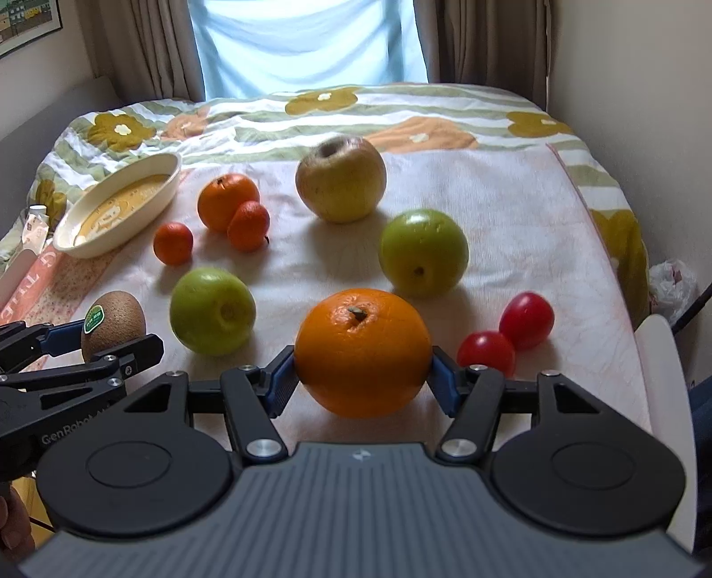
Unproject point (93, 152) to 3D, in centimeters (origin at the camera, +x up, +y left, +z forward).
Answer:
(47.2, 103.5, 91.8)

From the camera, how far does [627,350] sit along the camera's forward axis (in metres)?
0.146

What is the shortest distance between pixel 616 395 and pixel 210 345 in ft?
0.757

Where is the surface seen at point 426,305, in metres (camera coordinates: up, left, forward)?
(-0.020, -0.042, 0.204)

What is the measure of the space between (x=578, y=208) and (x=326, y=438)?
0.873 feet

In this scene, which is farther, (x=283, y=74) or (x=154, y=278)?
(x=283, y=74)

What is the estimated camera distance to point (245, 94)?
148.0 centimetres

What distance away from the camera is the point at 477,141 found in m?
0.747

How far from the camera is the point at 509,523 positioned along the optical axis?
0.118 ft

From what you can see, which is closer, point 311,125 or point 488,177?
point 488,177

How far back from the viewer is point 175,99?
1.346 meters

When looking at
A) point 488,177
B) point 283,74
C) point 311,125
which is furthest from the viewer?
point 283,74

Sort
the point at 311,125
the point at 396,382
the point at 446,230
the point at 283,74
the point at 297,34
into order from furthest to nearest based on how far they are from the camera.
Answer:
the point at 283,74
the point at 297,34
the point at 311,125
the point at 446,230
the point at 396,382

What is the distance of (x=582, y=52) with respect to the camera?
2.433 feet

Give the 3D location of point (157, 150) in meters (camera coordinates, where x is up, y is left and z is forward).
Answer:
(0.460, 0.756, 1.018)

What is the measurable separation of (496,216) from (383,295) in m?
0.174

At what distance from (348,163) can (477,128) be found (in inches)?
28.89

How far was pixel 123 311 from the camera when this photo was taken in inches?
6.30

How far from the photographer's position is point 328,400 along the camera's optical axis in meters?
0.117

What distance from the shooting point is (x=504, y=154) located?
326mm

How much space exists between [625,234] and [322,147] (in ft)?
1.741

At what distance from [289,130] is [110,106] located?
4.096ft

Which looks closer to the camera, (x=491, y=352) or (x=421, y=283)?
(x=491, y=352)
